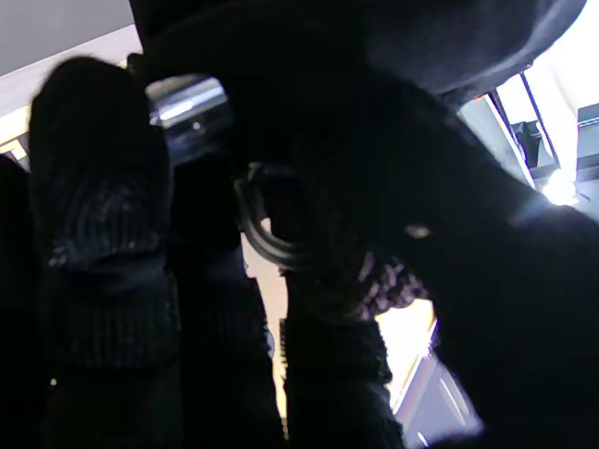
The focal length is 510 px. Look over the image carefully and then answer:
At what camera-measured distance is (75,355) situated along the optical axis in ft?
0.233

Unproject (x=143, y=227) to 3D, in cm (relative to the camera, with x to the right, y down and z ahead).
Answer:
(-2.3, 0.0, 7.1)

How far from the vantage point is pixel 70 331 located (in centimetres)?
7.1

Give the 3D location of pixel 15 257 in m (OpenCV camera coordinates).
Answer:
(-0.050, 0.006, 0.083)

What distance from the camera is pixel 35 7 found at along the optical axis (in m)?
0.441

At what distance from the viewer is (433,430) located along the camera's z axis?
0.736 metres

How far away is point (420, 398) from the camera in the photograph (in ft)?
2.410

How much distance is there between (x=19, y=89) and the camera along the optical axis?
40.8 cm

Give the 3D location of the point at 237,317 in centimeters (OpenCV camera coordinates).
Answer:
(-1.4, 2.0, 10.8)

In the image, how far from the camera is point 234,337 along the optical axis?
107 mm

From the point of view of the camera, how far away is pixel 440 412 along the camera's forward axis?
758 mm

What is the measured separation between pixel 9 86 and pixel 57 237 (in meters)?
0.419

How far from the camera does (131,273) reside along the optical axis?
73mm
